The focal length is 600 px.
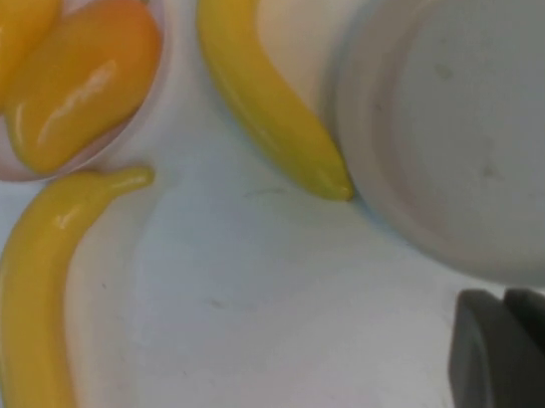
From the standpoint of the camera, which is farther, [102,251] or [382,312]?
[102,251]

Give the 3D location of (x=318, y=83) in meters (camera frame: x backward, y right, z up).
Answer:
(-0.371, 0.028, 0.074)

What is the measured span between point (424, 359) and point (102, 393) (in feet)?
0.63

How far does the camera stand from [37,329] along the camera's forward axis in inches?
13.62

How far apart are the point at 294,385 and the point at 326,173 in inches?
4.60

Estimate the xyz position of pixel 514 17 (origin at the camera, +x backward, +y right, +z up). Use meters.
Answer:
(-0.333, 0.130, 0.101)

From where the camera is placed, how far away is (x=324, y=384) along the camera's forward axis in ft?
1.04

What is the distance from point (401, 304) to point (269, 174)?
0.11m

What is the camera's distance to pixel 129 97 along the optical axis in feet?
1.20

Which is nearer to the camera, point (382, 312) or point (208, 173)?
point (382, 312)

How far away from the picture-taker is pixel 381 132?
1.122 ft

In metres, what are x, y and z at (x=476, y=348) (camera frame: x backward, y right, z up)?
(-0.100, 0.034, -0.024)

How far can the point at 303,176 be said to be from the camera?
1.113 ft

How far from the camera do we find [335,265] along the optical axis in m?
0.34

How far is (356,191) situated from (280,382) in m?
0.11

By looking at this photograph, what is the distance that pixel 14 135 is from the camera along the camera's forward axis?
1.183ft

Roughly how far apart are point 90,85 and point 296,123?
0.12 meters

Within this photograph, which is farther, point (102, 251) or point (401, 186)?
point (102, 251)

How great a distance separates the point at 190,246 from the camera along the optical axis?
371 mm

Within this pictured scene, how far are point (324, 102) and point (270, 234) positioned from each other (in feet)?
0.28

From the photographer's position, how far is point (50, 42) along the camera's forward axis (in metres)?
0.38
